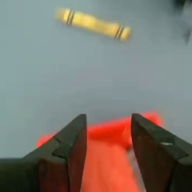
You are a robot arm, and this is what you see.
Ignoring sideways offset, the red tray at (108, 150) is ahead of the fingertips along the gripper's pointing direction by 0.078m.
